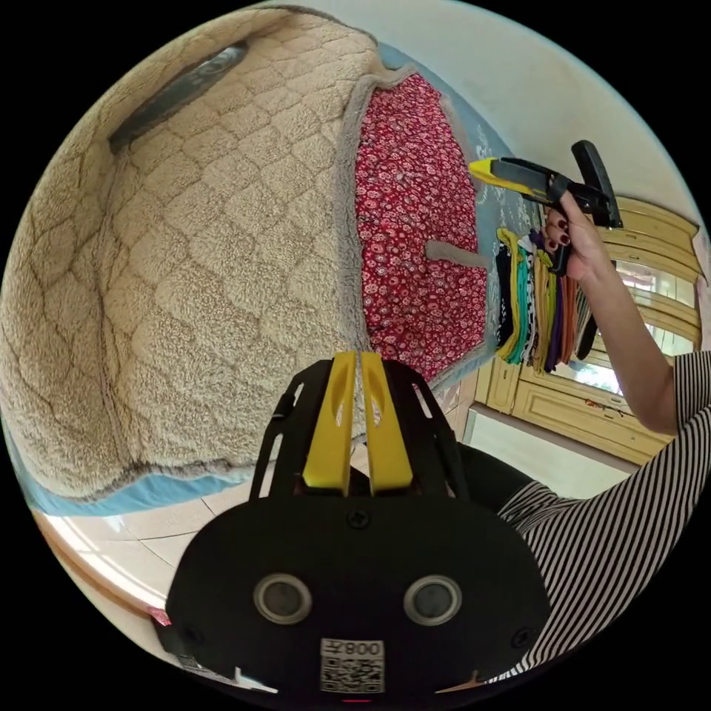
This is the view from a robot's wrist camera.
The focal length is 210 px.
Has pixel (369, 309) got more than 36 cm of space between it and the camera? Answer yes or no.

No

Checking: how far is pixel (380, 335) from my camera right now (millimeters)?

246 mm

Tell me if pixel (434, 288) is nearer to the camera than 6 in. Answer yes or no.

No

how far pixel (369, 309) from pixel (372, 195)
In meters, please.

0.136 m

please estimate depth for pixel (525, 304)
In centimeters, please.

45.4 cm

